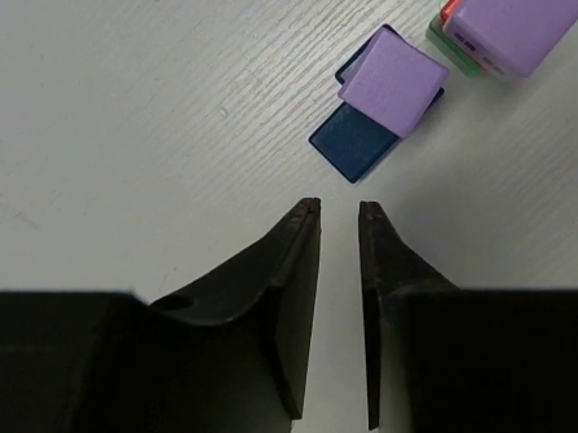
Question: In a horizontally mirrored copy of this shot, the purple block at pixel (515, 9) sits on which side of the blue block at pixel (351, 145), right or left?
Answer: Left.

Question: Is it wrong to say that the purple block at pixel (515, 9) sits left of the blue block at pixel (351, 145) from the camera's point of view?
Answer: Yes.

Question: In a y-up frame laid over the photo, is the y component of the offset vector from the purple block at pixel (515, 9) toward the blue block at pixel (351, 145) positive or negative?
Answer: Negative.

Question: Making a collage where they overlap and the real depth order is kept, which of the purple block at pixel (515, 9) or the blue block at pixel (351, 145) goes in front?
Answer: The purple block.

Question: Applying a synthetic depth-of-field filter focused right near the lens, which would lose more detail, the purple block at pixel (515, 9) or the blue block at pixel (351, 145)?
Answer: The blue block.

